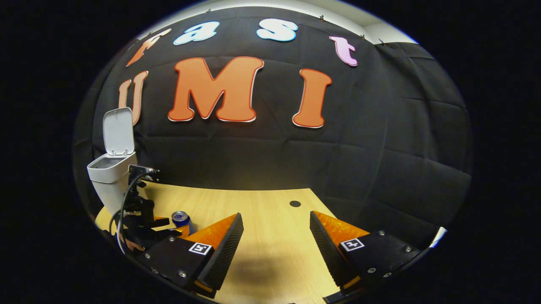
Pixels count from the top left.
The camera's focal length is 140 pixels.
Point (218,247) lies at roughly 3 in from the camera.
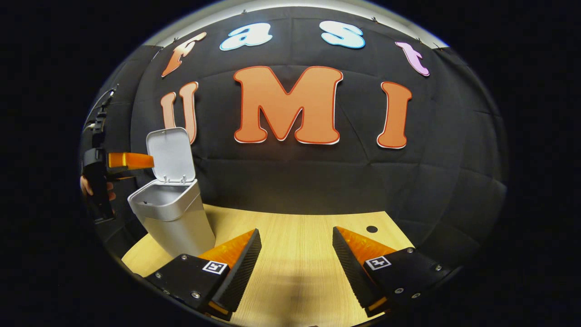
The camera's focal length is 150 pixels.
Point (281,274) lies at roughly 14 in from the camera.
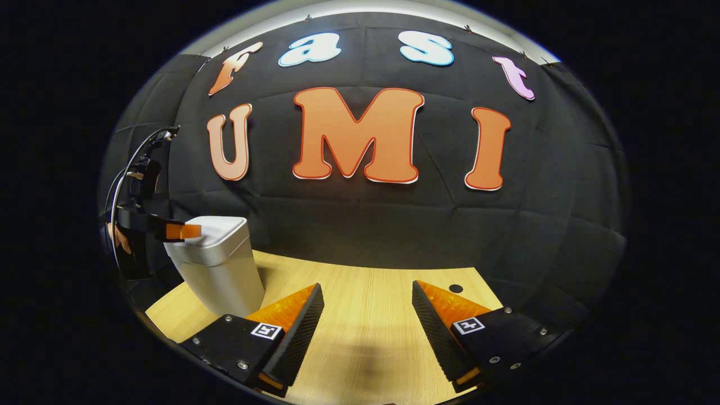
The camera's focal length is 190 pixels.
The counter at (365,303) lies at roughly 21 in from the camera.
